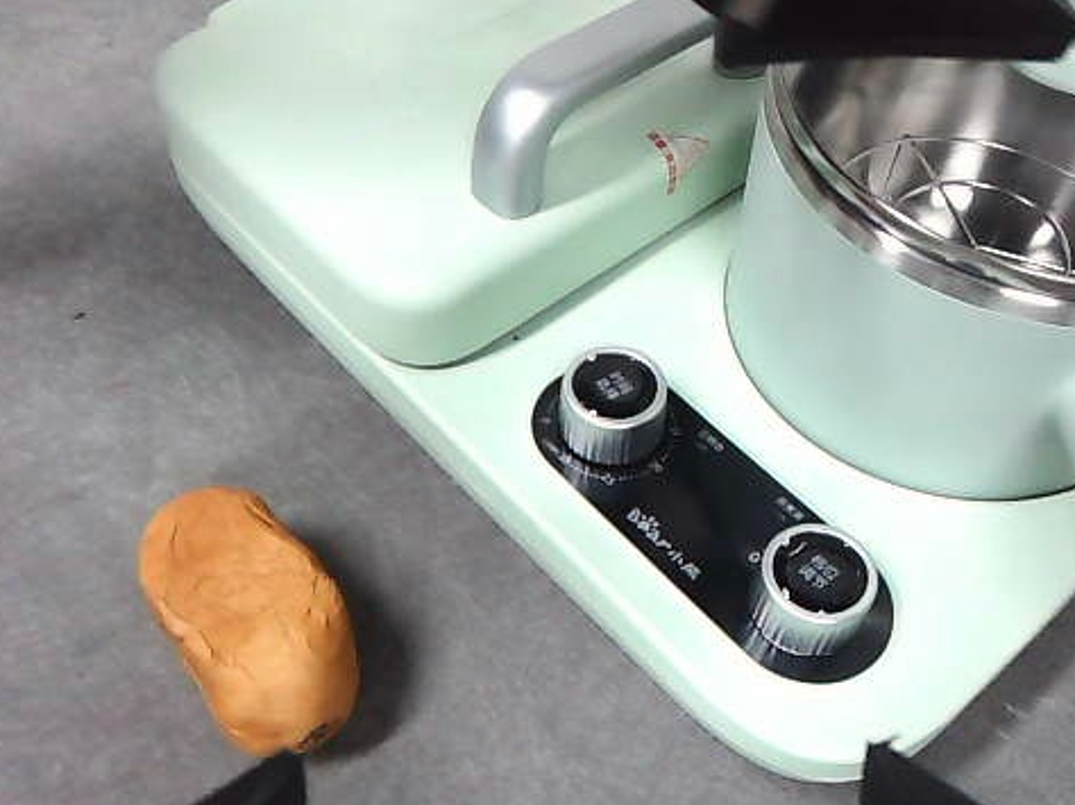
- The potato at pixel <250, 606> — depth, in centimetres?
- 30.5 centimetres
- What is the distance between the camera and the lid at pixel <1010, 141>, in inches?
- 13.2 inches
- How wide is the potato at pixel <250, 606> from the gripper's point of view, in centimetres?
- 4.7 centimetres
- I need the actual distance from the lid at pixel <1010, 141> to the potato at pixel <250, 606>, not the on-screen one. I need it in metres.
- 0.283 metres
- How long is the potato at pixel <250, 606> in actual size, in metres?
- 0.090 metres
